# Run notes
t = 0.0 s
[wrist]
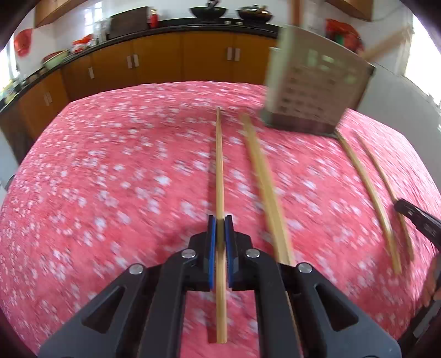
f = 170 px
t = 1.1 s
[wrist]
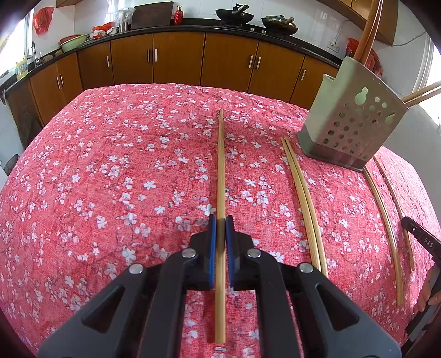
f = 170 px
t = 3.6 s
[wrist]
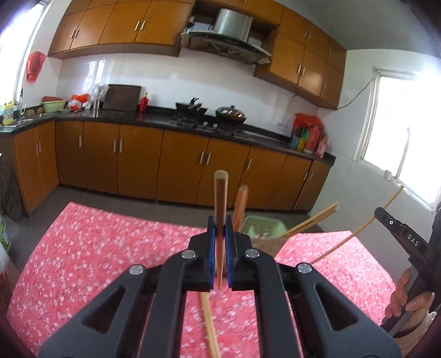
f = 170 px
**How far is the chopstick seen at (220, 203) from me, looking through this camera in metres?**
0.101 meters.

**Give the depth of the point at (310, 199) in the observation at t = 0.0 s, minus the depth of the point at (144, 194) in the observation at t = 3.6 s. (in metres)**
-1.293 meters.

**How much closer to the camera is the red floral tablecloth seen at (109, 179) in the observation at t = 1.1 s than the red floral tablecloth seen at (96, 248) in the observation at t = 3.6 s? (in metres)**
0.159 meters.

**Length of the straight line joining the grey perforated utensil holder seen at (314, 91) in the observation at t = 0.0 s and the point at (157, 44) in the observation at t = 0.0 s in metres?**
1.222 meters.

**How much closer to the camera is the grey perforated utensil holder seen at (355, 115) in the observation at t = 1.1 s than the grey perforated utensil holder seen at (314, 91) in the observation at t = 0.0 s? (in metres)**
0.025 meters.

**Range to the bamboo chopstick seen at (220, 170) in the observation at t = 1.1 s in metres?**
0.158 meters.

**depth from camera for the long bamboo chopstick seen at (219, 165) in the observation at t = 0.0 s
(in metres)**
0.160 meters.

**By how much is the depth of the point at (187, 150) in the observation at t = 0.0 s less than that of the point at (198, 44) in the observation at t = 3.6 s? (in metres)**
1.059 meters.

